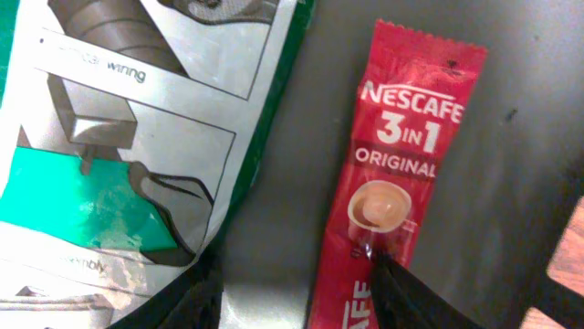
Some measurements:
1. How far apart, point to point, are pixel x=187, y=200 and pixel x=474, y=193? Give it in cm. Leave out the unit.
8.7
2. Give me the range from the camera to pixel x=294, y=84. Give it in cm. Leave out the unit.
8.3
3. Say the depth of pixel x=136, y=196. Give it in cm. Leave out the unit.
7.4
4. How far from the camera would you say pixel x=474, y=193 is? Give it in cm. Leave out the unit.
9.5
